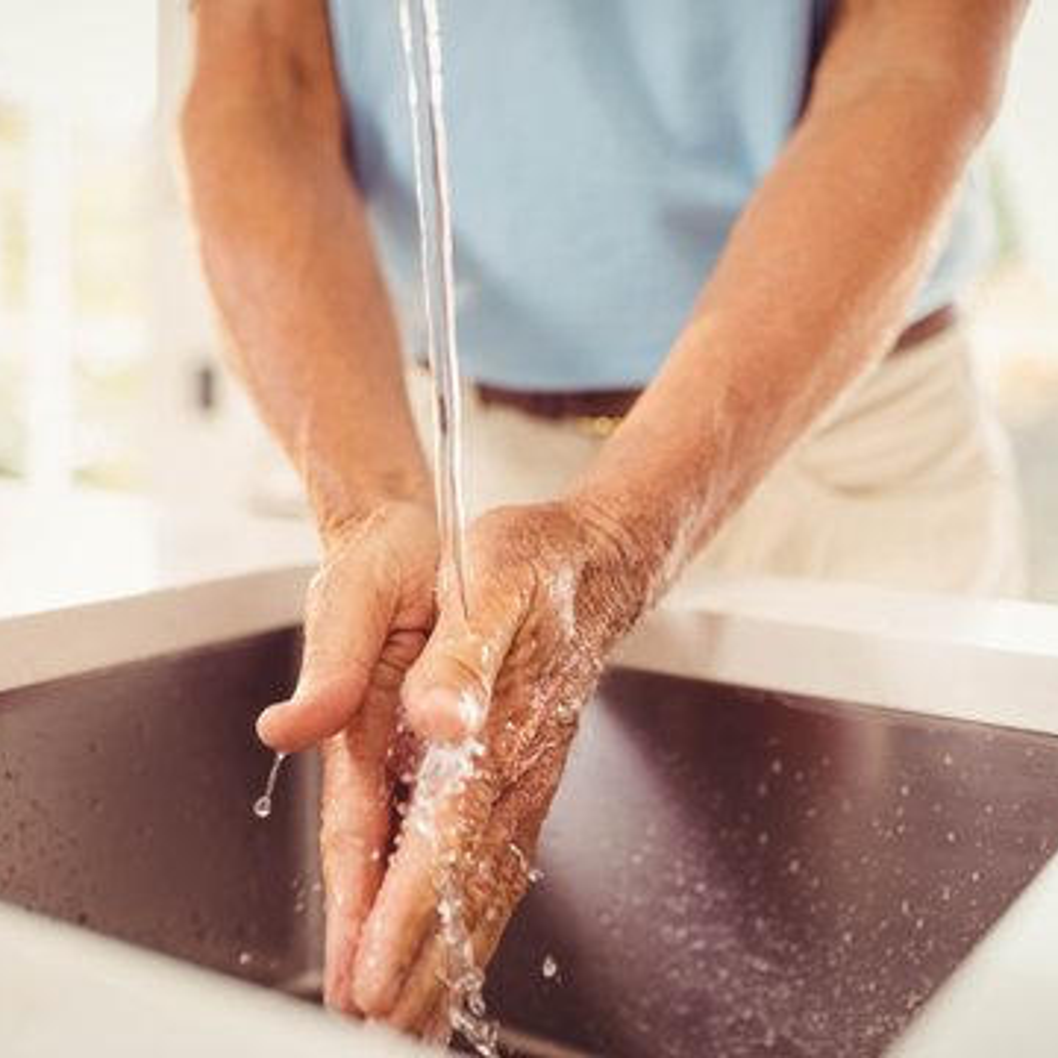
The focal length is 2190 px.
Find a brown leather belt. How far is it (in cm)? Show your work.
Pixel: (621, 401)
Edges: (486, 407), (956, 318)
Apparent span = √((956 - 486)² + (407 - 318)²) = 478 px
Real span ≈ 28.8 cm
Distance = focal length · real span / apparent span = 2190 · 28.8 / 478 = 131.9 cm
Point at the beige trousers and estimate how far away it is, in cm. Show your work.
Pixel: (830, 486)
Edges: (418, 421), (1012, 492)
Apparent span = √((1012 - 418)² + (492 - 421)²) = 598 px
Real span ≈ 36.3 cm
Distance = focal length · real span / apparent span = 2190 · 36.3 / 598 = 132.9 cm
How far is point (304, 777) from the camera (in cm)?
111.2
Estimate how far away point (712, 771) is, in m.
1.022
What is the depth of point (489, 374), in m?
1.323
